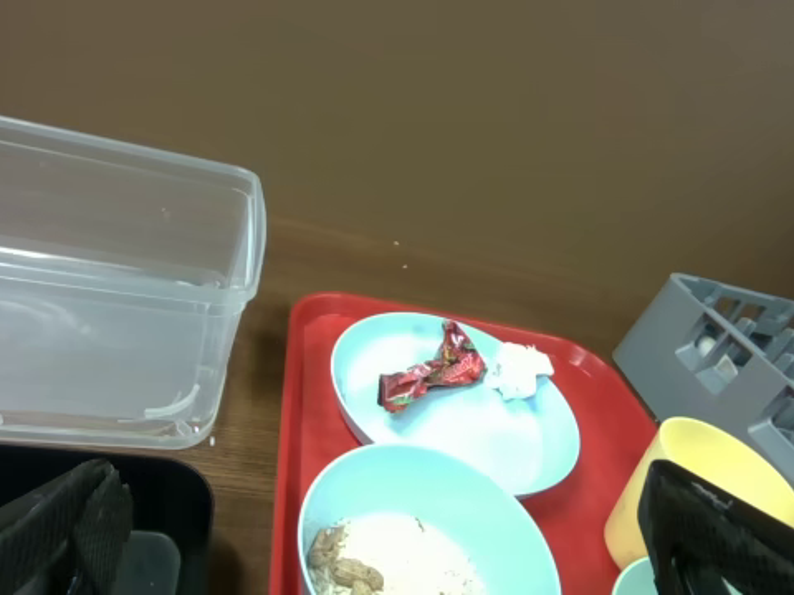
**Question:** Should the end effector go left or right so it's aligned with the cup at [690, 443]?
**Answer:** right

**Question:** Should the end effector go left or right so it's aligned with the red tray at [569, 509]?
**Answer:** right

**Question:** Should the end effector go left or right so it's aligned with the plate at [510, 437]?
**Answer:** right

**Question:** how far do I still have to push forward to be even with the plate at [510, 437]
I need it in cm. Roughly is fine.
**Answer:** 23 cm

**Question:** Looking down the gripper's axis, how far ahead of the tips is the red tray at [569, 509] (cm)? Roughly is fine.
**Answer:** 18 cm

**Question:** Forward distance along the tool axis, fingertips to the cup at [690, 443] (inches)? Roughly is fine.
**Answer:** 7 in

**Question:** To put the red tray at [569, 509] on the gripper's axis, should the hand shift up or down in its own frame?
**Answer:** down

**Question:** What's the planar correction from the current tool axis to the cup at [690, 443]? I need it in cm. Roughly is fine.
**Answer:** right by 18 cm, down by 15 cm

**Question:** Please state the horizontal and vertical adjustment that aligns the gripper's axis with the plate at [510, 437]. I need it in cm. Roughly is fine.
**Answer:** right by 9 cm, down by 19 cm

